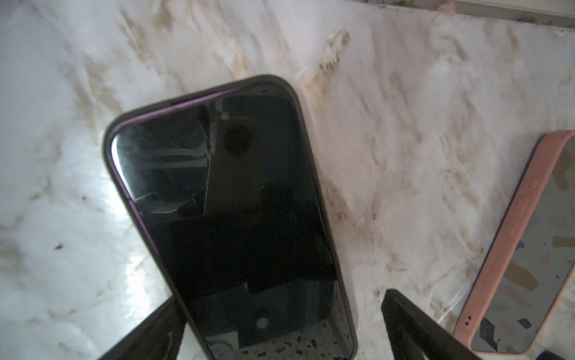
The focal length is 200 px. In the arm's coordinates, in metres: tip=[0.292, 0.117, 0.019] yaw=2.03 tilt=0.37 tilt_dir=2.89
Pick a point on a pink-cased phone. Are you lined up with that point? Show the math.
Pink-cased phone: pixel (490, 284)
Where the gripper would land: (278, 295)
Offset right in the image ≈ 0.144 m
Offset up in the image ≈ -0.015 m (as if seen from straight overhead; perspective puts the point's pixel above the landing spot)
Image right, in the arm's axes = (cos(yaw), sin(yaw)) = (cos(2.03), sin(2.03)) = (-0.443, 0.896)
Image up, in the arm's axes = (-sin(yaw), cos(yaw)) = (-0.896, -0.443)
Move = offset right · image right + offset up · image up = 0.144 · (-0.443, 0.896) + (-0.015) · (-0.896, -0.443) = (-0.050, 0.136) m
New position = tip + move = (0.292, 0.117) + (-0.050, 0.136) = (0.242, 0.253) m
Distance to move = √((-0.050)² + 0.136²) = 0.145 m
Lined up (within 0.02 m)? 0.145 ≥ 0.02, so no
